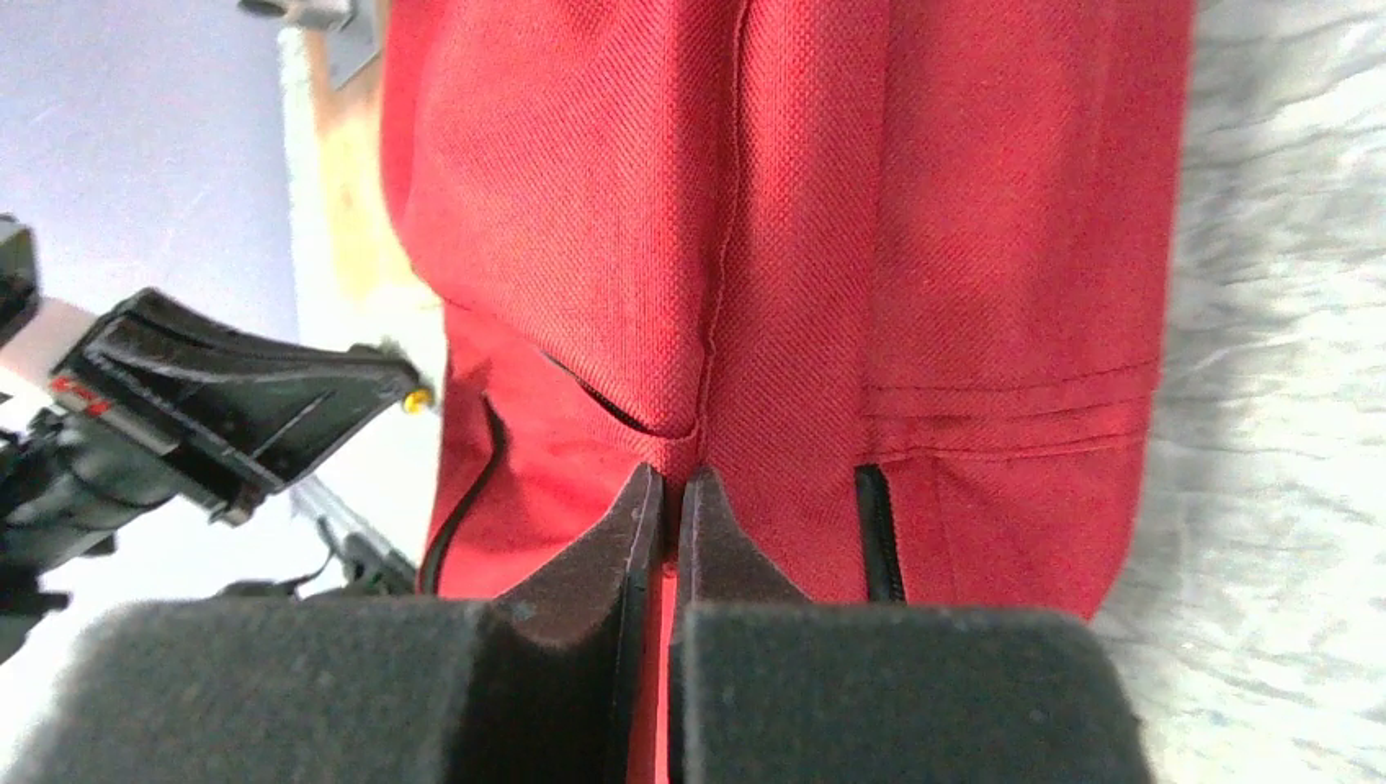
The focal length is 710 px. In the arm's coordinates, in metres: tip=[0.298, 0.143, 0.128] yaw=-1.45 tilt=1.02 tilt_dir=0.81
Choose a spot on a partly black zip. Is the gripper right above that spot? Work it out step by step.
Partly black zip: pixel (873, 489)
Spot straight below the gripper: (950, 408)
Error right in the image ≈ 0.025 m, after correcting for the viewing angle (in raw pixels, the point is left of the landing spot)
Error up in the image ≈ -0.004 m
Image right, in the arm's axes = (cos(yaw), sin(yaw)) = (cos(-1.45), sin(-1.45)) = (0.121, -0.993)
Image up, in the arm's axes = (-sin(yaw), cos(yaw)) = (0.993, 0.121)
Move = error right * image right + error up * image up = 0.025 * (0.121, -0.993) + (-0.004) * (0.993, 0.121) = (-0.001, -0.025) m
New position = tip + move = (0.298, 0.143) + (-0.001, -0.025) = (0.297, 0.118) m
Distance to move = sqrt((-0.001)^2 + (-0.025)^2) = 0.025 m
Lined up (within 0.02 m)? 0.025 >= 0.02, so no
